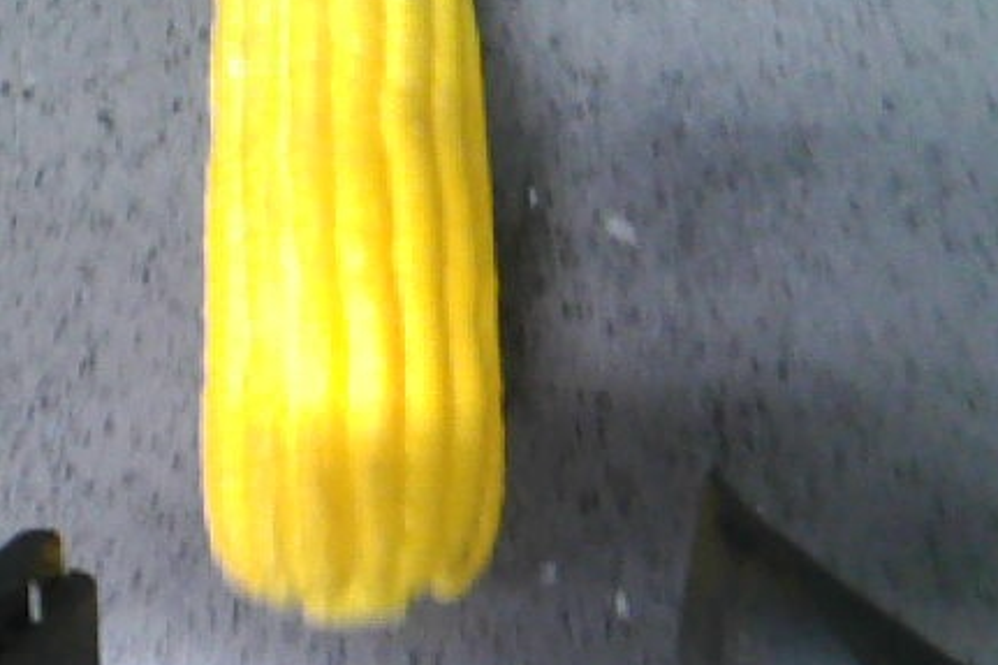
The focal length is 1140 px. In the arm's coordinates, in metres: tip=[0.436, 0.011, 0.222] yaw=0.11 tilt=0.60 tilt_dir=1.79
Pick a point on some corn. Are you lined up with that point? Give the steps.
Corn: pixel (350, 425)
Spot straight below the gripper: (420, 590)
Error right in the picture ≈ -0.009 m
Error up in the picture ≈ 0.025 m
Picture right, in the arm's axes = (cos(yaw), sin(yaw)) = (cos(0.11), sin(0.11)) = (0.994, 0.110)
Picture up, in the arm's axes = (-sin(yaw), cos(yaw)) = (-0.110, 0.994)
Move = error right × picture right + error up × picture up = -0.009 × (0.994, 0.110) + 0.025 × (-0.110, 0.994) = (-0.012, 0.024) m
Goal = tip + move = (0.436, 0.011) + (-0.012, 0.024) = (0.424, 0.035) m
Distance to move = √((-0.012)² + 0.024²) = 0.027 m
Lined up (within 0.02 m)? 0.027 ≥ 0.02, so no
